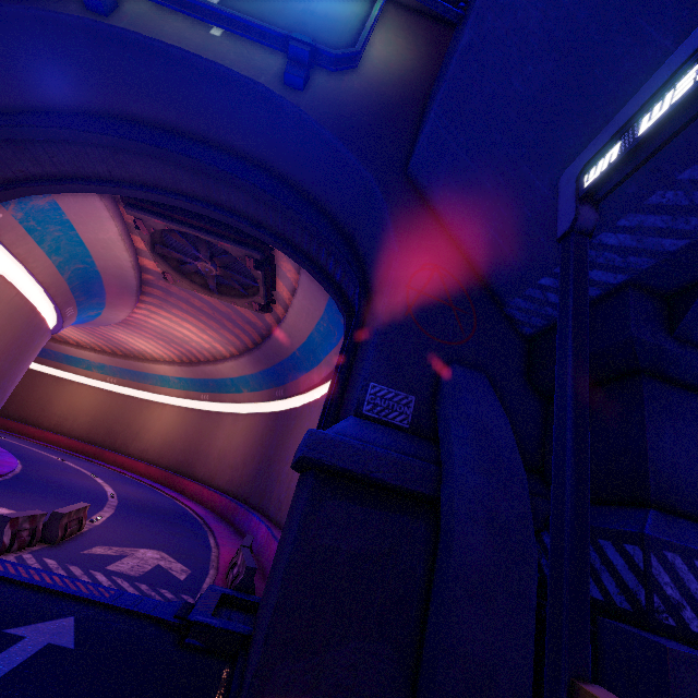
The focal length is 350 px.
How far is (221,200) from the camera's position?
12422 mm

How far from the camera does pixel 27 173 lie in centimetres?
1157

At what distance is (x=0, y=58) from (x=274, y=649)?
14623 millimetres

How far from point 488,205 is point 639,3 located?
3.18 m

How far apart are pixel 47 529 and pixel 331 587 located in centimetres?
994

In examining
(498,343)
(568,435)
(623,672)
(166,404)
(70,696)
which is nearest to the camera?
(568,435)

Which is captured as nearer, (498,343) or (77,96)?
(498,343)

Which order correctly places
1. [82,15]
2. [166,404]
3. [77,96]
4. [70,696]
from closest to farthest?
[70,696] < [82,15] < [77,96] < [166,404]

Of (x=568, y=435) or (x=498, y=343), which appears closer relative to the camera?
(x=568, y=435)

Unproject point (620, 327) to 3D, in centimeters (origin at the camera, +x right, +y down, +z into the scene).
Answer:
(410, -32, 529)

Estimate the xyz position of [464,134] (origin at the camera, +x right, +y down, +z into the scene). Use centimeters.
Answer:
(222, -414, 674)

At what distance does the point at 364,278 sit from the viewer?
33.8ft

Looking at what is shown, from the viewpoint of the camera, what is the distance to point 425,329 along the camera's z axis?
7152 mm

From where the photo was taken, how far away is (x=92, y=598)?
735 cm

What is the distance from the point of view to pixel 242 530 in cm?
1920

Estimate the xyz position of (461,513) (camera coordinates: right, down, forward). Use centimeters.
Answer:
(147, 214, 456)

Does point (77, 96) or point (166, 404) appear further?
point (166, 404)

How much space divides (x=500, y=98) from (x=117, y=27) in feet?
30.8

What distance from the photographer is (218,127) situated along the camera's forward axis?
10.4 meters

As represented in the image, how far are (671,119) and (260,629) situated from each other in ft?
26.5

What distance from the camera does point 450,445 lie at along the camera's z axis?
17.5 feet

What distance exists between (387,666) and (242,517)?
17639 millimetres

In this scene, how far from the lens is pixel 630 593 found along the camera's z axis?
3947 millimetres
